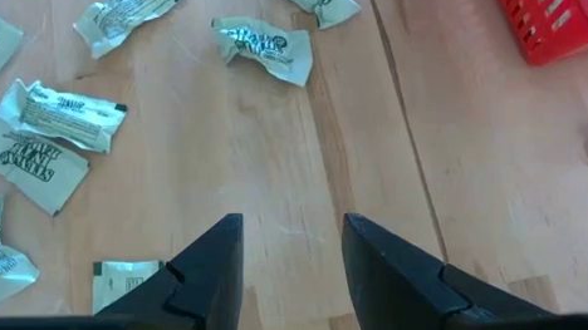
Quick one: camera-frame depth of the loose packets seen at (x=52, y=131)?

7.6 in

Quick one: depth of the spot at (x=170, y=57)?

8.4 in

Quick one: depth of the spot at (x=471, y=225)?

7.7 in

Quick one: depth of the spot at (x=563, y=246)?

7.6 in

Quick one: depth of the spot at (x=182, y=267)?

2.9 in

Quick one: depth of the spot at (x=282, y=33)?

8.4 in

